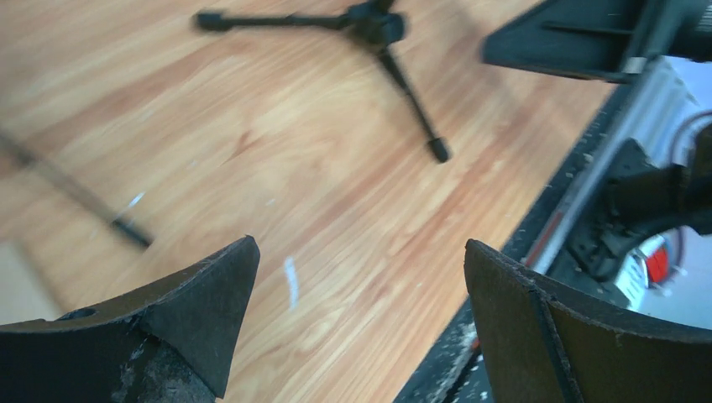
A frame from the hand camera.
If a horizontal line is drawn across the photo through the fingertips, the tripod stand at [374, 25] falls above it.
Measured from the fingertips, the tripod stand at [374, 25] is 197 mm away.
